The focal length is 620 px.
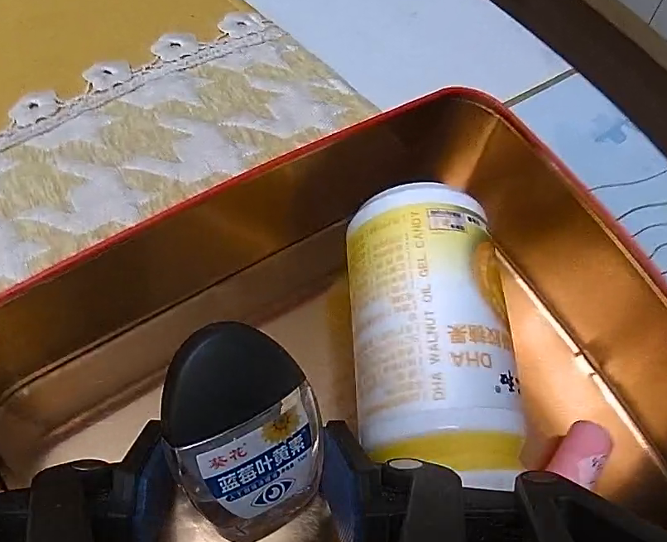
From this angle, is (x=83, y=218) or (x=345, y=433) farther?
(x=83, y=218)

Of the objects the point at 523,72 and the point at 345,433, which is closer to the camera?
the point at 345,433

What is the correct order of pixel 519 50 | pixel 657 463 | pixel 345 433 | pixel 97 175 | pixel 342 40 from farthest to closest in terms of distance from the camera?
pixel 519 50 → pixel 342 40 → pixel 97 175 → pixel 657 463 → pixel 345 433

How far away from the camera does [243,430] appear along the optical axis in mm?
129

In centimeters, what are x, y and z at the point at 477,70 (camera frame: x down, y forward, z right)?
(-9.8, 29.0, 7.3)

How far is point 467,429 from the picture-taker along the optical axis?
0.140 metres

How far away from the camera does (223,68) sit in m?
0.257

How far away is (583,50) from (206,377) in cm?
172.7

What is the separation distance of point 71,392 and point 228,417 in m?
0.069

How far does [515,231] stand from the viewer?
205mm

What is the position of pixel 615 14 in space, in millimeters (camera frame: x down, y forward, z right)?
(-770, 1633, 878)

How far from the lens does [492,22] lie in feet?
1.037

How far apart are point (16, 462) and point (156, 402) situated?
0.046 metres

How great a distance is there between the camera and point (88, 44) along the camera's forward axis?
10.02 inches

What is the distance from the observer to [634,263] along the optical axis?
16.6 cm

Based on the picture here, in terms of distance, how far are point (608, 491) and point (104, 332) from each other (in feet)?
0.560

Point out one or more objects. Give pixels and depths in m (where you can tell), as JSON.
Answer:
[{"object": "small clear bottle", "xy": [228, 399]}, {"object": "red tin", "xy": [170, 221], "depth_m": 0.149}, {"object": "pink tube", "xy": [580, 453], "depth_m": 0.170}]

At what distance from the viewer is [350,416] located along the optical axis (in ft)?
0.610
